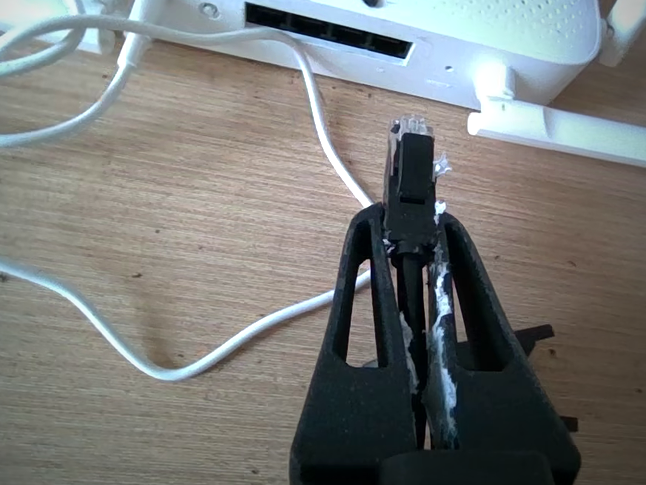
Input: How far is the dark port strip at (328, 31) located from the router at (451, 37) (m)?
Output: 0.040 meters
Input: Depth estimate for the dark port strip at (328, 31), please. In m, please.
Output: 0.160 meters
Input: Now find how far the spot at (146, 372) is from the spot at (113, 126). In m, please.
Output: 0.078 meters
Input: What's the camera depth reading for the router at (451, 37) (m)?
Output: 0.149 meters
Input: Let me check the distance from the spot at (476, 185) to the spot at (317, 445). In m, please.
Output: 0.127 meters
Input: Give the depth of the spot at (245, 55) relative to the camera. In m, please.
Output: 0.171 meters
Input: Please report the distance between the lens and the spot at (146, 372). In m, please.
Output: 0.133 meters
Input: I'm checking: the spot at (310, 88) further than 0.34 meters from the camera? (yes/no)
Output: No
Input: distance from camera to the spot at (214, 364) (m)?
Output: 0.139 meters
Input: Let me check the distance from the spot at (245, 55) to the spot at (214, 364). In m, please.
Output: 0.106 meters
